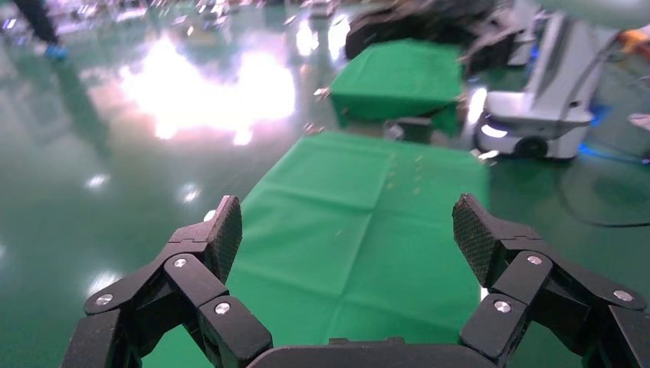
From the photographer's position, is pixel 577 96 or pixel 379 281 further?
pixel 577 96

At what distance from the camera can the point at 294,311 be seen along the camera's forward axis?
1.800 feet

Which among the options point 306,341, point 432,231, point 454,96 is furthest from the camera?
point 454,96

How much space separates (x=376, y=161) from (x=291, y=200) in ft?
0.913

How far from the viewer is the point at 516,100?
1.967 m

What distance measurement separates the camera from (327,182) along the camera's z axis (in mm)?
823

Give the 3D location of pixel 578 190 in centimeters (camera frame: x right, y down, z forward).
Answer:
(126.9, 1.2, 166.0)

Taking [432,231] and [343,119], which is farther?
[343,119]

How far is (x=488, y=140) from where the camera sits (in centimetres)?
196.7

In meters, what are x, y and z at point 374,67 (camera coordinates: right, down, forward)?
(0.238, -0.593, 1.630)

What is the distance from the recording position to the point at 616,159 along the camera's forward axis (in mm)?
1913

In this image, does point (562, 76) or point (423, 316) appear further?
point (562, 76)

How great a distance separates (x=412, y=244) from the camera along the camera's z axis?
0.677 meters

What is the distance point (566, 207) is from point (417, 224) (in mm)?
1249

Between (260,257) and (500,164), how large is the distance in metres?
1.645

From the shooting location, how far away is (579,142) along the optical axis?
6.031 feet

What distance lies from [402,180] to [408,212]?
0.123 meters

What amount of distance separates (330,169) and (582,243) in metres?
1.199

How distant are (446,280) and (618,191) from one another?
5.442 feet

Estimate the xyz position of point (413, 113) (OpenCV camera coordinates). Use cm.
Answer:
(37.2, -31.5, 141.4)

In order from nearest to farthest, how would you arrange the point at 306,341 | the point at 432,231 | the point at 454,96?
the point at 306,341 < the point at 432,231 < the point at 454,96

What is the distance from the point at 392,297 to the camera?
577 millimetres

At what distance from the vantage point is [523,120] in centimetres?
184.1
